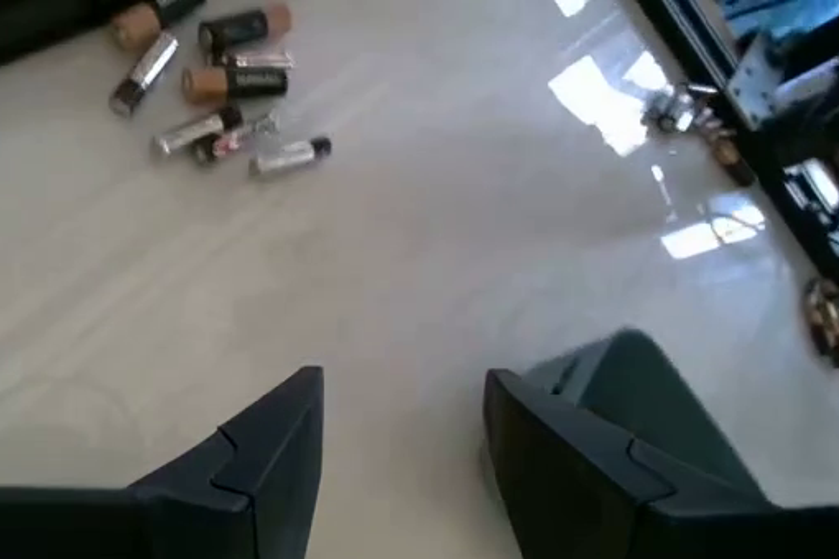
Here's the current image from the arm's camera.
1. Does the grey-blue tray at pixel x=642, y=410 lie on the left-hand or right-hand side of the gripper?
Right
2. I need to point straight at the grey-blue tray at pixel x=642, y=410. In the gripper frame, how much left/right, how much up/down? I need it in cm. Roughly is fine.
15 centimetres to the right, 10 centimetres down
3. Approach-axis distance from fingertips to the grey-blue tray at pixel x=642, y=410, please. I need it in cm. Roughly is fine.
16 centimetres
